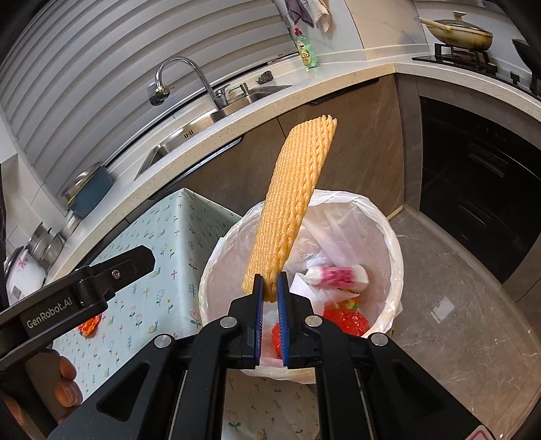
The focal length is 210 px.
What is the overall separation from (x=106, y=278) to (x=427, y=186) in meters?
1.044

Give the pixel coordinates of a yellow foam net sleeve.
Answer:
(293,203)

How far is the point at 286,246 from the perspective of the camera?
0.389 ft

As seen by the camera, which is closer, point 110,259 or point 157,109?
point 110,259

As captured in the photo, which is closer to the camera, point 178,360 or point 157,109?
point 178,360

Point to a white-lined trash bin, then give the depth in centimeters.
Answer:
[393,238], 19.7 centimeters

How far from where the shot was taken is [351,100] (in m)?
0.562

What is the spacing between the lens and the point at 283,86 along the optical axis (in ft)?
1.962

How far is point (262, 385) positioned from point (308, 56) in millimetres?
1129

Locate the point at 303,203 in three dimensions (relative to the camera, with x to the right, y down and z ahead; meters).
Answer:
(0.020, -0.010, 0.125)

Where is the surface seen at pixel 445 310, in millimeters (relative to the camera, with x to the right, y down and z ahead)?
(729, 366, 597)

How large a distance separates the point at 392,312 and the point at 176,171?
52.2 cm

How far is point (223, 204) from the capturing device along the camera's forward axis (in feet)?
1.992

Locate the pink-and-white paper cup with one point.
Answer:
(338, 274)

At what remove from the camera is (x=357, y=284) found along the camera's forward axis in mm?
304

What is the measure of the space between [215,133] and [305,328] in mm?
499

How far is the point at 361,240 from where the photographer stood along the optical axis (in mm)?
289

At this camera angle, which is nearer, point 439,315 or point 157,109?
point 439,315

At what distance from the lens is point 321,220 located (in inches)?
12.64

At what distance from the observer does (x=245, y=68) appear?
0.905 m
